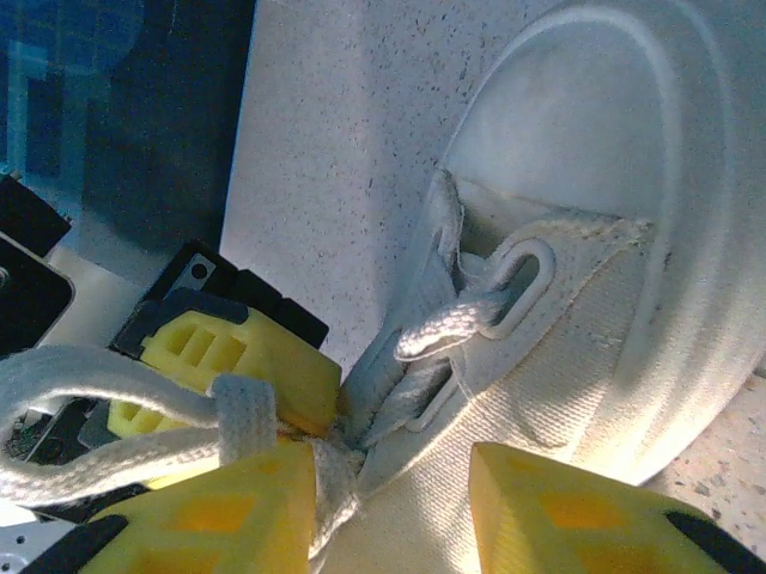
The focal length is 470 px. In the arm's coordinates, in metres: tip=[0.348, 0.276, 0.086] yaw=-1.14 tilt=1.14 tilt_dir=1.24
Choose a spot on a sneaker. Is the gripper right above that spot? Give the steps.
Sneaker: at (599, 299)
Spot straight below the gripper: (461, 458)
Error right in the image ≈ 0.030 m
Error up in the image ≈ 0.031 m
Image right, in the arm's axes = (cos(yaw), sin(yaw)) = (cos(-1.14), sin(-1.14)) = (0.418, -0.909)
Image up, in the arm's axes = (-sin(yaw), cos(yaw)) = (0.909, 0.418)
Move = error right × image right + error up × image up = 0.030 × (0.418, -0.909) + 0.031 × (0.909, 0.418) = (0.041, -0.014) m
Goal = tip + move = (0.348, 0.276) + (0.041, -0.014) = (0.389, 0.262) m
Length of the move = √(0.041² + (-0.014)²) = 0.043 m
Lined up (within 0.02 m)? 0.043 ≥ 0.02, so no
